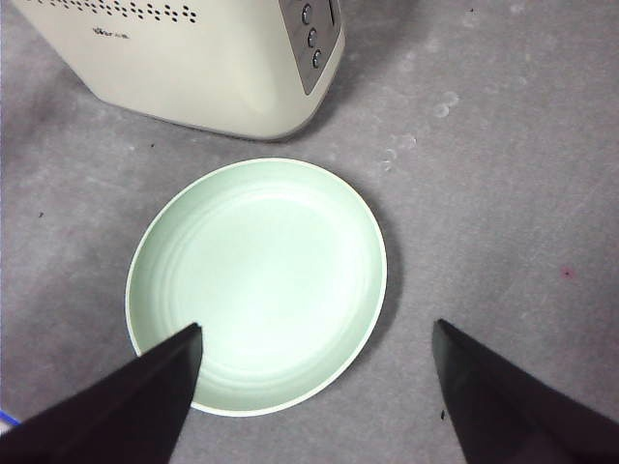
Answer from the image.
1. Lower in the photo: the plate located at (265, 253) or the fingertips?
the fingertips
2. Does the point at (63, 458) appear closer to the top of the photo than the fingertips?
no
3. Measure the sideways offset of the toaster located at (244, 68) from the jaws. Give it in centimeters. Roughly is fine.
left: 5 cm
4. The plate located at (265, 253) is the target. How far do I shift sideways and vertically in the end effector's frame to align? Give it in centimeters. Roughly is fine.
left: 4 cm, down: 7 cm
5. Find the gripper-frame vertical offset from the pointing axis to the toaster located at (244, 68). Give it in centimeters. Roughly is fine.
up: 7 cm
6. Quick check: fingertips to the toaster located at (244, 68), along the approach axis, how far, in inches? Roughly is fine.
roughly 9 in
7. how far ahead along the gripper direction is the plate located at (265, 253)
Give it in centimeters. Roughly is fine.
roughly 22 cm
